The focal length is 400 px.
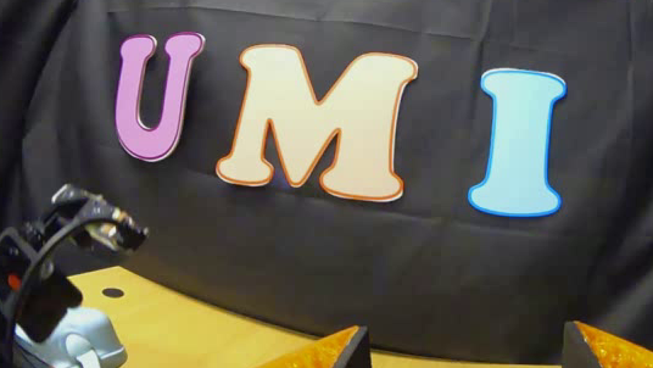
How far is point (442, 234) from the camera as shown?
26.14 inches

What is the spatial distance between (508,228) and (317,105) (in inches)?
17.10

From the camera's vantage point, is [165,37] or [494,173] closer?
[494,173]

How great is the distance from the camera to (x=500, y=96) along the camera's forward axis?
0.64 m

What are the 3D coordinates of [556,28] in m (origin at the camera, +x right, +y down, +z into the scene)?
(0.430, -0.353, 0.612)

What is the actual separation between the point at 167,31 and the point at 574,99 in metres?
0.89

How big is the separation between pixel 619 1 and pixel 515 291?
0.73 metres

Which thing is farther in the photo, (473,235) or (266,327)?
(266,327)

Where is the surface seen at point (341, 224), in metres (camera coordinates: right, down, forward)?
(0.026, 0.083, 0.711)

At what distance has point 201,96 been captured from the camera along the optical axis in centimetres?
76.1

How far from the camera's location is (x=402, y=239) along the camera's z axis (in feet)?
2.24

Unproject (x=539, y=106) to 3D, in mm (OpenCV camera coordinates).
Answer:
(380, -161, 619)

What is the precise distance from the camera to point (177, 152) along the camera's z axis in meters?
0.78

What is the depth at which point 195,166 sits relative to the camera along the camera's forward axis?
77.0 centimetres

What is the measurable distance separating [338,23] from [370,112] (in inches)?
8.63

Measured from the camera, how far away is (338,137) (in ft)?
2.35

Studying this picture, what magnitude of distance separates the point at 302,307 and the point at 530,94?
2.099 feet

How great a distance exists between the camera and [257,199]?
2.456 feet

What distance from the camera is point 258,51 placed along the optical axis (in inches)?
29.04

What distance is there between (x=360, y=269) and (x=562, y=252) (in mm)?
378

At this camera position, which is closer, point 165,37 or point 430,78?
point 430,78
